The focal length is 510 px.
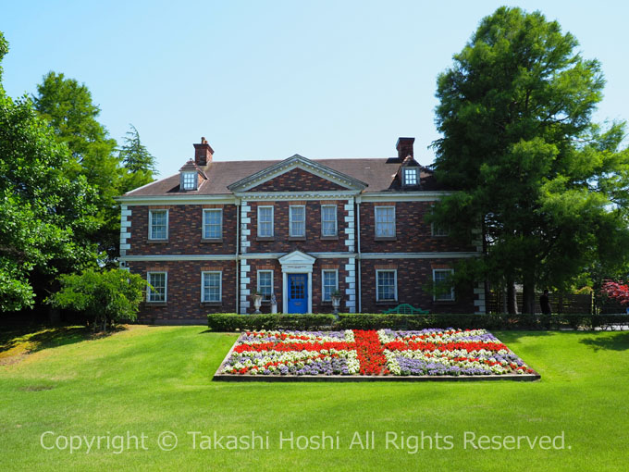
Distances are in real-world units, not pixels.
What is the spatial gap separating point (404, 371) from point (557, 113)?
15525 mm

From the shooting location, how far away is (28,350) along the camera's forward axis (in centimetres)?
2100

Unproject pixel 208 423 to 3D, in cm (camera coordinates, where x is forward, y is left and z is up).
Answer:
(996, 208, -368)

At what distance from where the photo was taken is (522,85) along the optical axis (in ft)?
74.6

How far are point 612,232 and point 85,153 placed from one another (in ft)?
91.0

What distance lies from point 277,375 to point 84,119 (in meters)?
23.3

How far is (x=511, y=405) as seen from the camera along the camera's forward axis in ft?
35.0

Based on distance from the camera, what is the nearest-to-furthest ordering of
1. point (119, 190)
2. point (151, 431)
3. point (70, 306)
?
point (151, 431) → point (70, 306) → point (119, 190)

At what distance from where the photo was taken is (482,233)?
25.9 metres

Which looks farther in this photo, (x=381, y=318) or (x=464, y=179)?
(x=464, y=179)

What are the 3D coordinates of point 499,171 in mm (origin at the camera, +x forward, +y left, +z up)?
(22406, -8198, 2842)

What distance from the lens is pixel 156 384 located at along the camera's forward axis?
47.7 feet

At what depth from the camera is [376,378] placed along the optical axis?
1488 cm

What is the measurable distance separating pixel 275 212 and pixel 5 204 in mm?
12037

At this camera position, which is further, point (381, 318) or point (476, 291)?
point (476, 291)

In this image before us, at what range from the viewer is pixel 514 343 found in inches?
723

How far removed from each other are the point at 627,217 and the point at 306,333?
552 inches

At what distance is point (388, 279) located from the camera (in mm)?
26016

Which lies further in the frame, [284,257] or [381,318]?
[284,257]

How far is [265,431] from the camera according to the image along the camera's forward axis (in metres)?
9.27

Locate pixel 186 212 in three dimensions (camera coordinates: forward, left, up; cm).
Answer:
(2706, 684, 126)

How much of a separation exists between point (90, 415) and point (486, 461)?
8.17 m

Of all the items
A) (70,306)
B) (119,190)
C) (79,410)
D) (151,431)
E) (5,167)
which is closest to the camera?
(151,431)
